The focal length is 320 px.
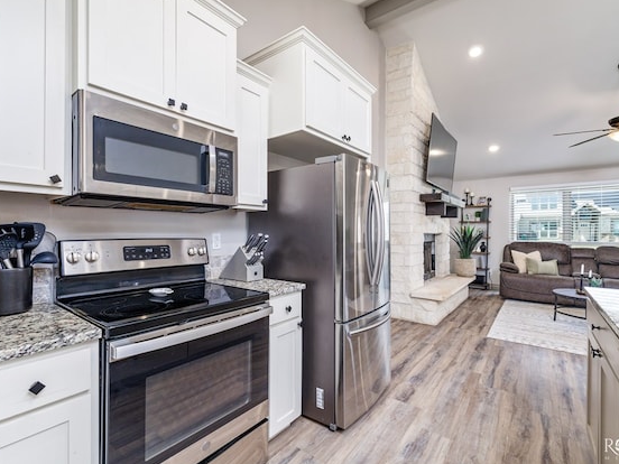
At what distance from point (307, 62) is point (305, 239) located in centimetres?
118

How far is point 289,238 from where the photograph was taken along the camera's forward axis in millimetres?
2133

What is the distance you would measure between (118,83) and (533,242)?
7.41 metres

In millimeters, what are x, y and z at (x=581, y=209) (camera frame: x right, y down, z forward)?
(5405, -458, 6430)

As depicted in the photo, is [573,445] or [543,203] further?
[543,203]

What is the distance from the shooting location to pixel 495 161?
6.51 m

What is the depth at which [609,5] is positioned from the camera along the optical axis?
3470 millimetres

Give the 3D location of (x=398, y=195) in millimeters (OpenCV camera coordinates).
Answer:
(1199, -492, 4331)

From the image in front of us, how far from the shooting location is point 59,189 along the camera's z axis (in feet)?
4.08

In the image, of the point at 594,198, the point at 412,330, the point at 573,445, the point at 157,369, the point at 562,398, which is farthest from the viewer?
the point at 594,198

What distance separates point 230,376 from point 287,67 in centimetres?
192

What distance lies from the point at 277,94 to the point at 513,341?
3595mm

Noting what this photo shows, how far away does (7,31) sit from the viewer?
1.11 meters

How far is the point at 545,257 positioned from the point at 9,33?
762 centimetres

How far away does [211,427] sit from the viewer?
136 centimetres

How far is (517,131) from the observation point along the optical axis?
18.2 feet

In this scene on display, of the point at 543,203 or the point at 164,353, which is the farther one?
the point at 543,203

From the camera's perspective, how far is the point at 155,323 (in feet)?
3.82

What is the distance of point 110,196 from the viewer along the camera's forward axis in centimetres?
135

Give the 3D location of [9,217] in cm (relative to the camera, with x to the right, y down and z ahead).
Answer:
(-126, -6, 133)

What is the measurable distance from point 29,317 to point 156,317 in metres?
0.46

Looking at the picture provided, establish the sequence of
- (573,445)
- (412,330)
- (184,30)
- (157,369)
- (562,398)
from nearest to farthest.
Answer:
(157,369), (184,30), (573,445), (562,398), (412,330)

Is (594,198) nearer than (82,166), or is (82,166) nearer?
(82,166)
